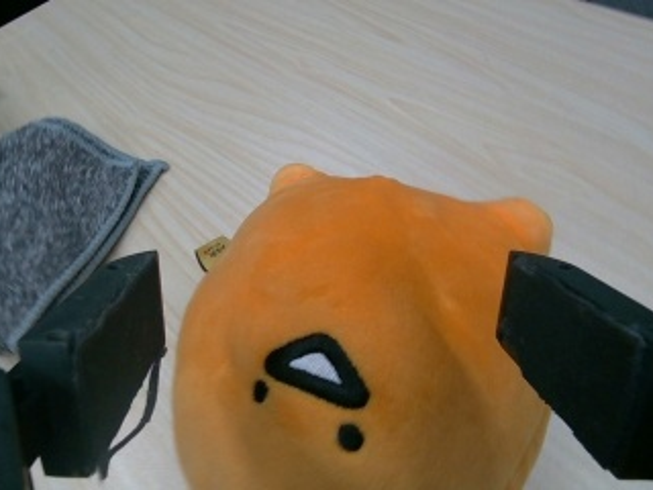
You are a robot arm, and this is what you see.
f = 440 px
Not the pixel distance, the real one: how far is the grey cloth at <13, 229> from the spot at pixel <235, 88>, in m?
0.181 metres
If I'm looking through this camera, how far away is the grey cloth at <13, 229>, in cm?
22.8 centimetres
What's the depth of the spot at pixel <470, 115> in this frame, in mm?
295 millimetres
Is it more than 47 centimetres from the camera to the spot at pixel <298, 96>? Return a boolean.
False
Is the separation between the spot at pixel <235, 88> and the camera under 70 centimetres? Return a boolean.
True
